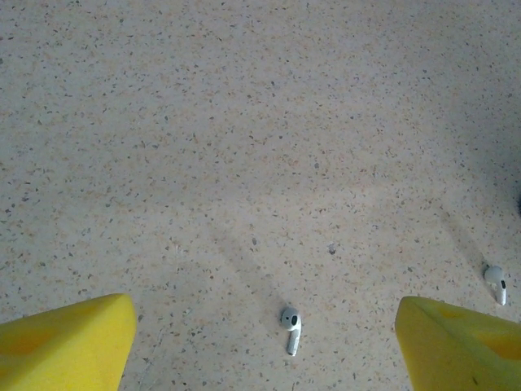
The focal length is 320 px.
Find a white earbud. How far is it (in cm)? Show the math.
Position in the image: (291, 322)
Endpoints: (291, 307), (291, 354)
Apparent span = 354 - 307 = 47 px
True span ≈ 3.4 cm
Distance = focal length * true span / apparent span = 320 * 3.4 / 47 = 23.1 cm
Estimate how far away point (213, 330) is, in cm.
22.2
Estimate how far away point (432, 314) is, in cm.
8.0
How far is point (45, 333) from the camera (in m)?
0.069
